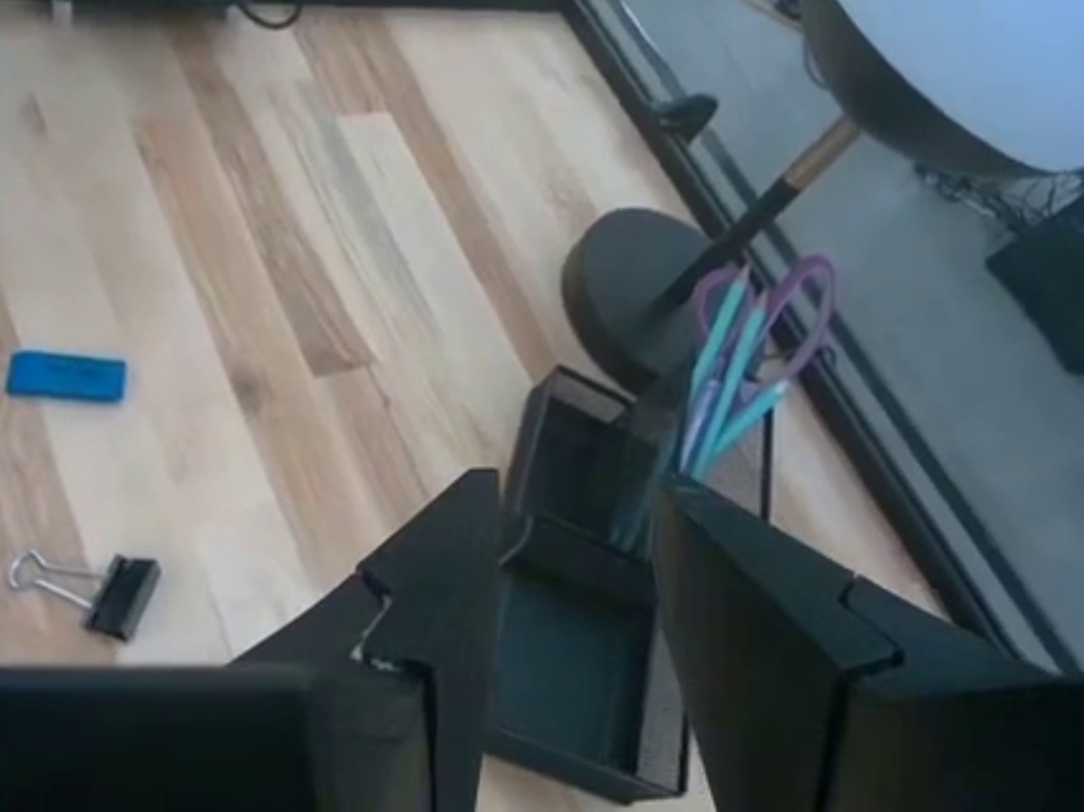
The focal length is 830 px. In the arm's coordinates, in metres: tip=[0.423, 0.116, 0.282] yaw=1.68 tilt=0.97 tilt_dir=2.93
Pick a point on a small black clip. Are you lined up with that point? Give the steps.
Small black clip: pixel (128, 584)
Where the gripper would land if lowered vertically: (226, 742)
Error right in the picture ≈ -0.052 m
Error up in the picture ≈ 0.059 m
Picture right, in the arm's axes = (cos(yaw), sin(yaw)) = (cos(1.68), sin(1.68)) = (-0.109, 0.994)
Picture up, in the arm's axes = (-sin(yaw), cos(yaw)) = (-0.994, -0.109)
Move = error right × picture right + error up × picture up = -0.052 × (-0.109, 0.994) + 0.059 × (-0.994, -0.109) = (-0.053, -0.058) m
Target = tip + move = (0.423, 0.116) + (-0.053, -0.058) = (0.370, 0.058) m
Length of the move = √((-0.053)² + (-0.058)²) = 0.079 m
Lined up (within 0.02 m)? 0.079 ≥ 0.02, so no
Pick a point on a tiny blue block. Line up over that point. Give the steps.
Tiny blue block: pixel (54, 376)
Where the gripper would land if lowered vertically: (226, 742)
Error right in the picture ≈ -0.105 m
Error up in the picture ≈ 0.151 m
Picture right, in the arm's axes = (cos(yaw), sin(yaw)) = (cos(1.68), sin(1.68)) = (-0.109, 0.994)
Picture up, in the arm's axes = (-sin(yaw), cos(yaw)) = (-0.994, -0.109)
Move = error right × picture right + error up × picture up = -0.105 × (-0.109, 0.994) + 0.151 × (-0.994, -0.109) = (-0.139, -0.121) m
Target = tip + move = (0.423, 0.116) + (-0.139, -0.121) = (0.284, -0.005) m
Length of the move = √((-0.139)² + (-0.121)²) = 0.184 m
Lined up before moving (within 0.02 m)? 0.184 ≥ 0.02, so no
